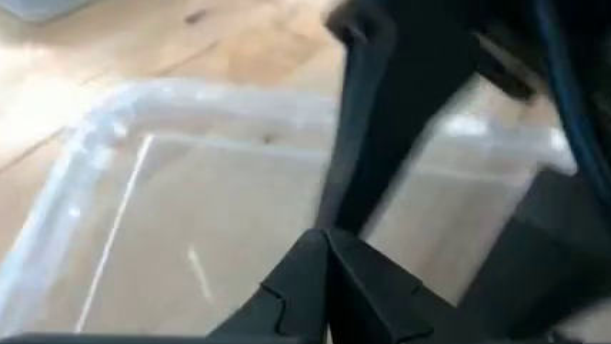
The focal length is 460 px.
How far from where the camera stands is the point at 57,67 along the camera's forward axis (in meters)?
0.22

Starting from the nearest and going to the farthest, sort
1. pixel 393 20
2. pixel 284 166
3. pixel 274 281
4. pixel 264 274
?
pixel 274 281
pixel 393 20
pixel 264 274
pixel 284 166

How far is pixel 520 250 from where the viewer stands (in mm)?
130

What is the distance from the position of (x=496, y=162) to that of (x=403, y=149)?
12.8 cm

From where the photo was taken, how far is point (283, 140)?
0.692 ft

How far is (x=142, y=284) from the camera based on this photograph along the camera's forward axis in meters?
0.15

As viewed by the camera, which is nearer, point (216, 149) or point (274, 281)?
point (274, 281)

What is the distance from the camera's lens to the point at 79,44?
0.23 metres

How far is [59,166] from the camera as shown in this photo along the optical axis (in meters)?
0.18

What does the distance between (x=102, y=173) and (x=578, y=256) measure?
0.16 m

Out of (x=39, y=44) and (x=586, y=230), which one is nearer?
(x=586, y=230)

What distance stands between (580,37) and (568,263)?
0.05m

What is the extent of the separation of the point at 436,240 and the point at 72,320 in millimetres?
135

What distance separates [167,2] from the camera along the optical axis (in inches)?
10.75

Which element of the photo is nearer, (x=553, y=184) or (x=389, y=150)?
(x=389, y=150)

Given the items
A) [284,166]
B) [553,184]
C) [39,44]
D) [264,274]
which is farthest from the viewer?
[39,44]

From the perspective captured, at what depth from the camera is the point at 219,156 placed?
7.81 inches

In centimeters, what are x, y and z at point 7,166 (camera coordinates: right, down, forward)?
(-11.9, -0.2, 17.7)

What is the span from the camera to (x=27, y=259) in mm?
154

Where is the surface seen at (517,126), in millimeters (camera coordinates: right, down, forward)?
(107, -23, 241)

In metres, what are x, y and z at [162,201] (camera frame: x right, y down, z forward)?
(-0.056, 0.012, 0.178)
